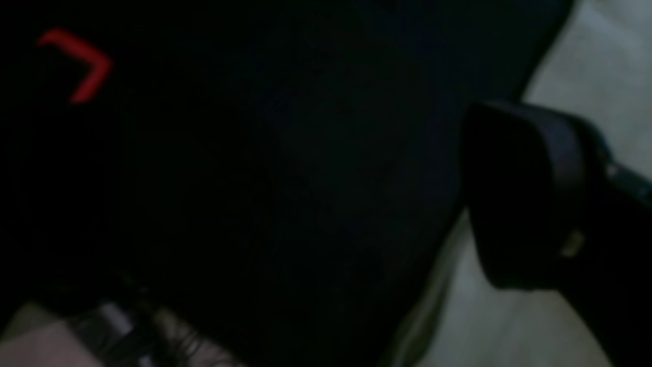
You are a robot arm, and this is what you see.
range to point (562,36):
23cm
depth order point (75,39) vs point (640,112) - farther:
Point (640,112)
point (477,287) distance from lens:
21cm
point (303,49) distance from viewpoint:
20cm
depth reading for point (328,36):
21cm
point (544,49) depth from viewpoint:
23cm
